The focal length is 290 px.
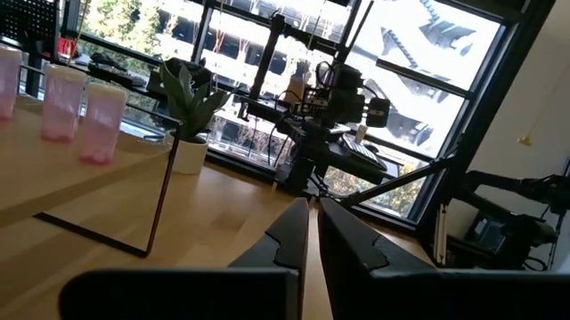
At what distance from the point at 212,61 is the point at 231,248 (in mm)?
3023

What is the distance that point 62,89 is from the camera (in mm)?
236

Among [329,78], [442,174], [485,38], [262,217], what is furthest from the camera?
[485,38]

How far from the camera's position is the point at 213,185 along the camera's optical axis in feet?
2.13

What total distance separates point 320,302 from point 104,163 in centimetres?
30.7

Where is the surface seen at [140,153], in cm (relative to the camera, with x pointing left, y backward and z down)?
(14.7, -28.6, -0.9)

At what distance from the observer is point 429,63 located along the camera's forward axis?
2.57 metres

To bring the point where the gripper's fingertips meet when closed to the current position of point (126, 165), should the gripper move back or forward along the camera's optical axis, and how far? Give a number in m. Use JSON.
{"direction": "forward", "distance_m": 0.140}

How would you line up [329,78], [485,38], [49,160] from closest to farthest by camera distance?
[49,160] → [329,78] → [485,38]

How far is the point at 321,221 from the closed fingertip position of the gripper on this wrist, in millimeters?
15

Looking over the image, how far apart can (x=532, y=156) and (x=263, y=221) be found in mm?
2685

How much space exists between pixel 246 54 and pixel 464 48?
208.6cm

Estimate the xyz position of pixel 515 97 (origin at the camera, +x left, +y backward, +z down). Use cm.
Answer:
(-186.9, -234.0, -53.8)

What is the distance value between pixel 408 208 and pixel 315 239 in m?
0.39

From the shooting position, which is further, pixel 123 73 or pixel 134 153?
pixel 123 73

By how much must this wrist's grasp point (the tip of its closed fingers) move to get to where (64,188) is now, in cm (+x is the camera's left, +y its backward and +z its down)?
(15.7, -7.8, -0.2)

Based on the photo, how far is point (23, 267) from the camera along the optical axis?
292 millimetres

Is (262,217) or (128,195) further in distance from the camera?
(262,217)

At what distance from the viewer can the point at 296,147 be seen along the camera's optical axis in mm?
780

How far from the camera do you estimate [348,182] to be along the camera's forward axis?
1055 mm

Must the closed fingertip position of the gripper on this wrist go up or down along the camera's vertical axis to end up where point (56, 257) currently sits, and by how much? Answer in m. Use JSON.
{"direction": "down", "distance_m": 0.086}

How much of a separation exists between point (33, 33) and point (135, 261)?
2433 millimetres

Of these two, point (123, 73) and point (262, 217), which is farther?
point (123, 73)

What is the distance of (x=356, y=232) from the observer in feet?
0.24

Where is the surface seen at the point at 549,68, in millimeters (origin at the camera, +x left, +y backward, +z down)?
(-2025, -2202, -725)

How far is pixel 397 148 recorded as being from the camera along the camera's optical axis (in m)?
2.73

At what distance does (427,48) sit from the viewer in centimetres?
253.4
